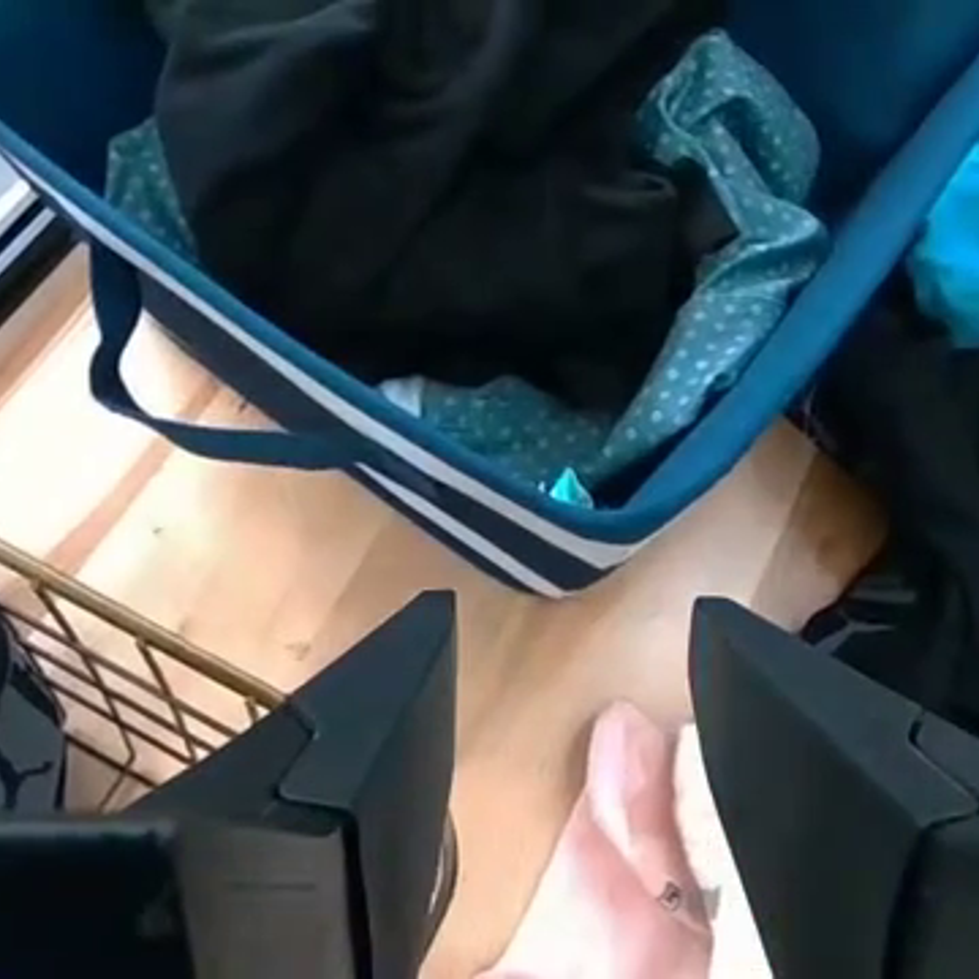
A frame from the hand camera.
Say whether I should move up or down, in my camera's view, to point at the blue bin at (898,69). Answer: Up.
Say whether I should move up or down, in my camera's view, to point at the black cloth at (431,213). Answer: Up.
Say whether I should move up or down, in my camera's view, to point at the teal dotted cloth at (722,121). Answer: Up.
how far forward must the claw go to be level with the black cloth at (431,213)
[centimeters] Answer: 20.7 centimetres.
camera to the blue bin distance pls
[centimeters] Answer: 34.5 centimetres.
